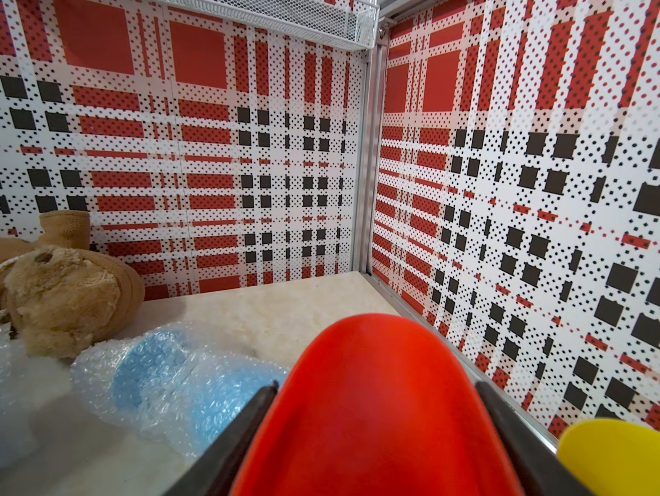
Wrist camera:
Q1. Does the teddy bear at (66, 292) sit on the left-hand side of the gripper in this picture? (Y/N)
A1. Y

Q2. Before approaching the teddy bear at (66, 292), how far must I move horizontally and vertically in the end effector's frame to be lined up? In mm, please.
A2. 337 mm left, 91 mm down

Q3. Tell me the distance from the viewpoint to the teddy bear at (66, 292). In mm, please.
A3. 310 mm

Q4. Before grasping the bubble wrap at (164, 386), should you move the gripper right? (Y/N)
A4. N

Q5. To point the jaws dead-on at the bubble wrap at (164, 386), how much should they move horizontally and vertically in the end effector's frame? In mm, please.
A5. 175 mm left, 114 mm down

